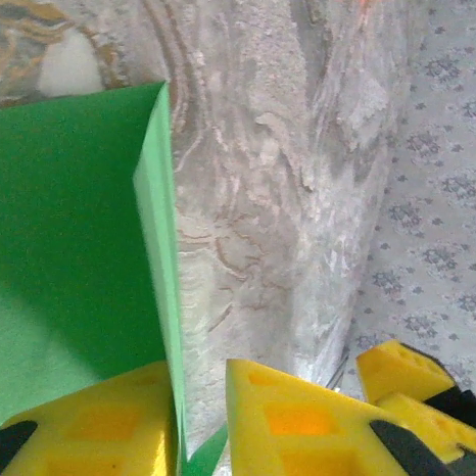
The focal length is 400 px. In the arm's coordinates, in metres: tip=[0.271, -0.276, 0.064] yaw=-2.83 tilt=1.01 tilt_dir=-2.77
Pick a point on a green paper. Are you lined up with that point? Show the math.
Green paper: pixel (12, 296)
Going straight down, the gripper lands at: (60, 317)
Gap right in the picture ≈ -0.013 m
Gap up in the picture ≈ 0.015 m
Picture right, in the arm's axes = (cos(yaw), sin(yaw)) = (cos(-2.83), sin(-2.83)) = (-0.952, -0.307)
Picture up, in the arm's axes = (-sin(yaw), cos(yaw)) = (0.307, -0.952)
Move = gap right × picture right + gap up × picture up = -0.013 × (-0.952, -0.307) + 0.015 × (0.307, -0.952) = (0.017, -0.010) m
Goal = tip + move = (0.271, -0.276) + (0.017, -0.010) = (0.288, -0.286) m
Distance to move = √(0.017² + (-0.010)²) = 0.01972 m
Lined up (within 0.02 m)? 0.01972 < 0.02, so yes
